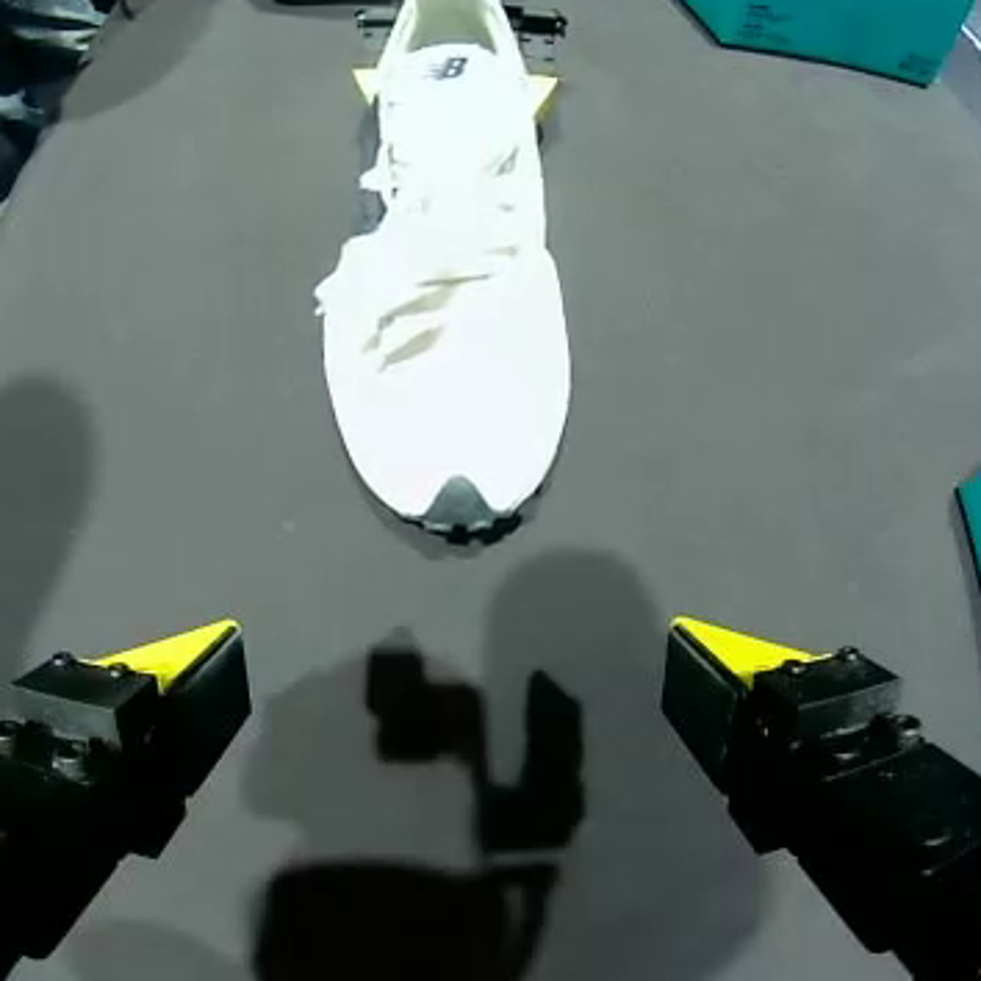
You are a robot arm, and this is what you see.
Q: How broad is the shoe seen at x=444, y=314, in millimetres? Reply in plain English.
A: Side to side, the width of the shoe seen at x=444, y=314 is about 84mm.
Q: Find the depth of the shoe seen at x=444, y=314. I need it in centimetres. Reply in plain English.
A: The estimated depth of the shoe seen at x=444, y=314 from the camera is 20.9cm.
